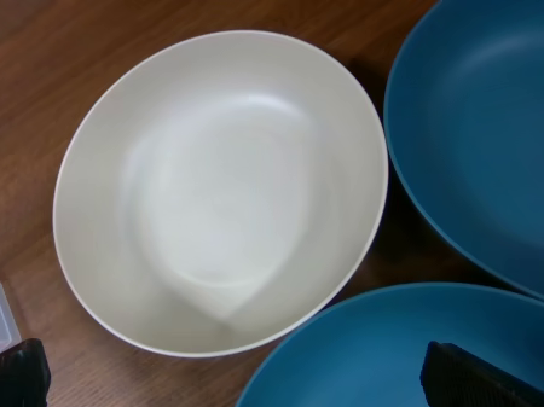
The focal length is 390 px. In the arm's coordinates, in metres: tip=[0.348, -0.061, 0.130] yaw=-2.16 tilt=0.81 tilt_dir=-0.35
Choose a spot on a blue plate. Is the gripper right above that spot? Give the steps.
Blue plate: pixel (336, 384)
Where the gripper would land: (298, 359)
Error right in the picture ≈ 0.016 m
Error up in the picture ≈ -0.012 m
Picture right, in the arm's axes = (cos(yaw), sin(yaw)) = (cos(-2.16), sin(-2.16)) = (-0.556, -0.831)
Picture up, in the arm's axes = (-sin(yaw), cos(yaw)) = (0.831, -0.556)
Move = error right * picture right + error up * picture up = 0.016 * (-0.556, -0.831) + (-0.012) * (0.831, -0.556) = (-0.019, -0.007) m
Target = tip + move = (0.348, -0.061) + (-0.019, -0.007) = (0.329, -0.068) m
Distance to move = sqrt((-0.019)^2 + (-0.007)^2) = 0.02025 m
Lined up (within 0.02 m)? 0.02025 >= 0.02, so no
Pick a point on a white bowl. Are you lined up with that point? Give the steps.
White bowl: pixel (223, 176)
Where the gripper would land: (298, 359)
Error right in the picture ≈ -0.053 m
Error up in the picture ≈ 0.121 m
Picture right, in the arm's axes = (cos(yaw), sin(yaw)) = (cos(-2.16), sin(-2.16)) = (-0.556, -0.831)
Picture up, in the arm's axes = (-sin(yaw), cos(yaw)) = (0.831, -0.556)
Move = error right * picture right + error up * picture up = -0.053 * (-0.556, -0.831) + 0.121 * (0.831, -0.556) = (0.130, -0.023) m
Target = tip + move = (0.348, -0.061) + (0.130, -0.023) = (0.478, -0.084) m
Distance to move = sqrt(0.130^2 + (-0.023)^2) = 0.132 m
Lined up (within 0.02 m)? 0.132 >= 0.02, so no
